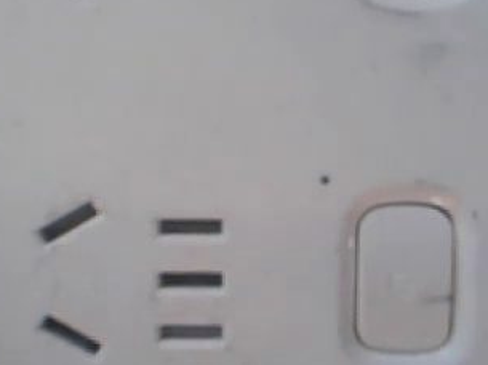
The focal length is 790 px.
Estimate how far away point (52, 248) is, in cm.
7.5
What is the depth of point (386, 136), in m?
0.077
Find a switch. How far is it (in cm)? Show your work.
Pixel: (404, 240)
Endpoints: (404, 351), (407, 204)
Apparent size = √((407 - 404)² + (351 - 204)²) = 147 px
Physical size ≈ 1.5 cm
Distance = focal length · physical size / apparent size = 790 · 1.5 / 147 = 8.1 cm
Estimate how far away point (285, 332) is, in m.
0.076
